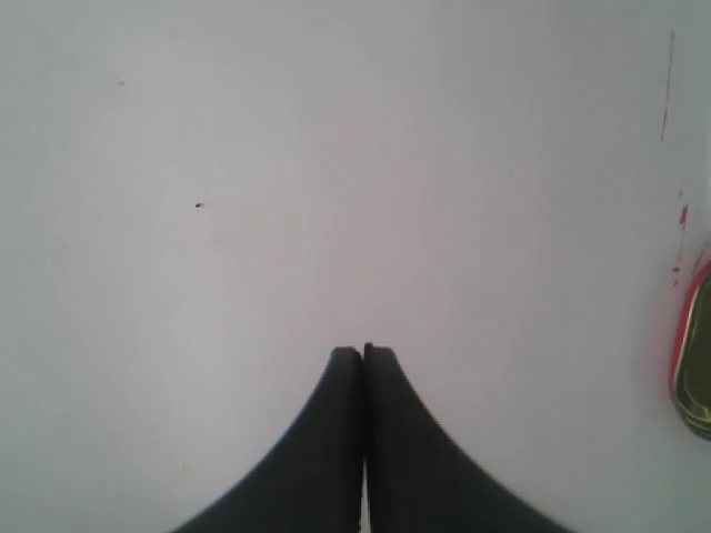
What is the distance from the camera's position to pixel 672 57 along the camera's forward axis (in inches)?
7.91

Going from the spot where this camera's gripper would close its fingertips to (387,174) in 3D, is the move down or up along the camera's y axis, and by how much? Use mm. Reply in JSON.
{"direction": "up", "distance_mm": 57}

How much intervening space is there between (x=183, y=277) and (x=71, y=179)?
0.181 feet

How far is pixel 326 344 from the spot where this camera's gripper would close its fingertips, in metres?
0.105

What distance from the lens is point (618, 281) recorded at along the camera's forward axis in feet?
0.715

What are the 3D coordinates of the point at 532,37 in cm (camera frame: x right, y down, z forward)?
(6.5, -7.4, 20.0)

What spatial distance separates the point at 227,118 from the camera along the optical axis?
205 millimetres

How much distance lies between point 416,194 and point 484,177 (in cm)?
2.7

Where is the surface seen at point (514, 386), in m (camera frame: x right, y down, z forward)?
(0.066, 0.060, 0.226)

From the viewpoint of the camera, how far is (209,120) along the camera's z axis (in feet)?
0.672

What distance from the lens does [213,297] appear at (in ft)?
0.717

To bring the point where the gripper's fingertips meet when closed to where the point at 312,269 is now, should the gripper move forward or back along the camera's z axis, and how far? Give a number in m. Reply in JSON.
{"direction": "forward", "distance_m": 0.097}

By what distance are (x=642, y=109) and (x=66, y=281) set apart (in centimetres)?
23.0

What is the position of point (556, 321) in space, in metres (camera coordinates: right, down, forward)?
(0.081, 0.032, 0.221)

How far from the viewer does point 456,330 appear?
0.222 meters

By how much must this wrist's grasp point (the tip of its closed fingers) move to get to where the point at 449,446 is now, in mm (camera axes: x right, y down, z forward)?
(12, -2, -41)

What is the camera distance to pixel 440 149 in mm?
207

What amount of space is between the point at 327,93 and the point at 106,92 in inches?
3.20

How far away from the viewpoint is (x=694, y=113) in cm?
20.5

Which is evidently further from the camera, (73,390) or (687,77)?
(73,390)

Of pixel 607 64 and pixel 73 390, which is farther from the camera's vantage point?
pixel 73 390

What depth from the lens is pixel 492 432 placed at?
23.0 centimetres

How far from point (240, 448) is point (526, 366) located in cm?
12.3

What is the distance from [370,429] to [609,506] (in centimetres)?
20.1
